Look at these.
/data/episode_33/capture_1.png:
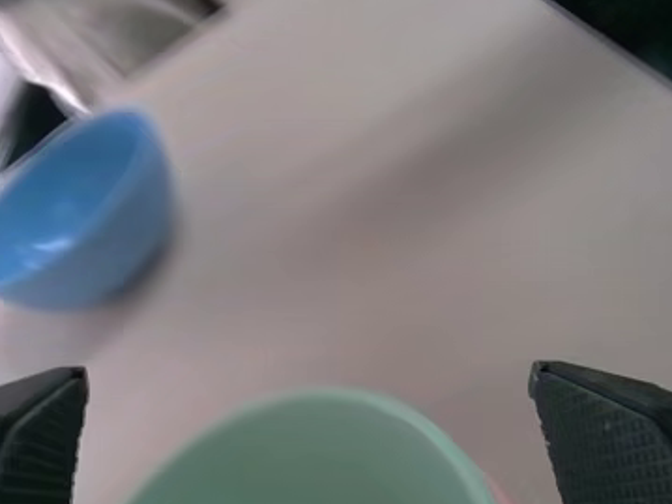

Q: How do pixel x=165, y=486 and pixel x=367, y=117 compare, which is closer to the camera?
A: Pixel x=165, y=486
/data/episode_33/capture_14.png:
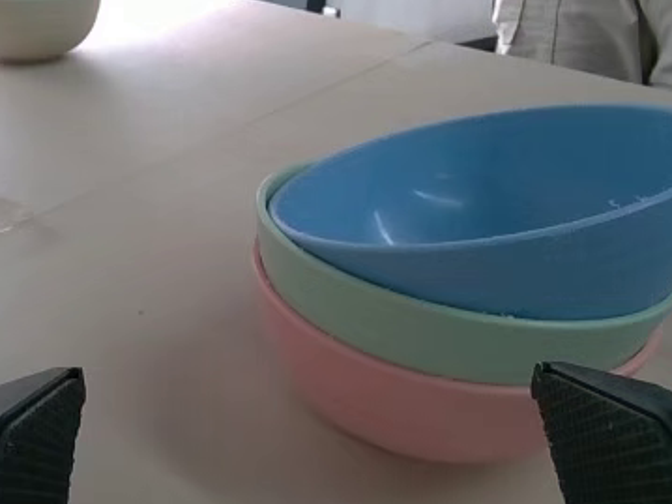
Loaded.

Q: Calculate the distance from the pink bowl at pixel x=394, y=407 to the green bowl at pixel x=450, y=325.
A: 3.3 cm
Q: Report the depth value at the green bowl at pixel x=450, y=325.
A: 19.5 cm
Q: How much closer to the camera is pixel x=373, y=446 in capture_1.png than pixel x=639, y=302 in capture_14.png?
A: 2.8 cm
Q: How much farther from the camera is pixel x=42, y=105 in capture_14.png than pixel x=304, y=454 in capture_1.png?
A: 31.6 cm
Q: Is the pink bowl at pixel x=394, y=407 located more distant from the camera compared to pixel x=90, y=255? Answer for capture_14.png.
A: No
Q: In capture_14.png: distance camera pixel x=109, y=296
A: 31.1 cm
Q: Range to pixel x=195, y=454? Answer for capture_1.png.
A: 20.3 cm
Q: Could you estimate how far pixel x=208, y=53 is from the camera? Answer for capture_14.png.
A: 66.1 cm
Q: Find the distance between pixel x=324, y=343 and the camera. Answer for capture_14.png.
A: 21.3 cm
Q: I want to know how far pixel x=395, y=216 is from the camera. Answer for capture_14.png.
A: 29.6 cm
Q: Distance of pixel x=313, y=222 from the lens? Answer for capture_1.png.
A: 36.7 cm
